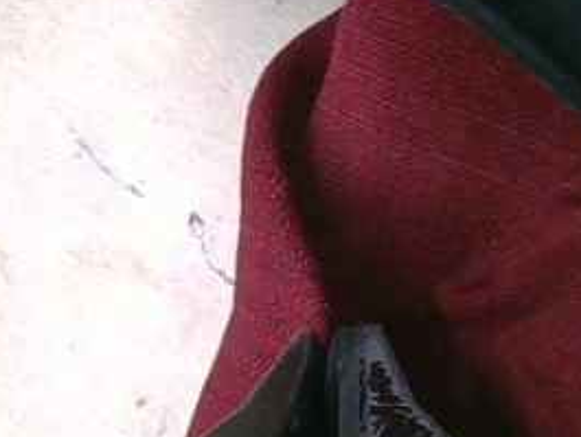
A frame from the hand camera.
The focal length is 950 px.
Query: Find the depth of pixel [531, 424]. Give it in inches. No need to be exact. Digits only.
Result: 7
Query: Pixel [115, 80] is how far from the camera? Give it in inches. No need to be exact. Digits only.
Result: 9
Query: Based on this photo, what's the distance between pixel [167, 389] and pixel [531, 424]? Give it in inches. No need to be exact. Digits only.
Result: 3
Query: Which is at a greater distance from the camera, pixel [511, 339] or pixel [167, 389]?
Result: pixel [167, 389]
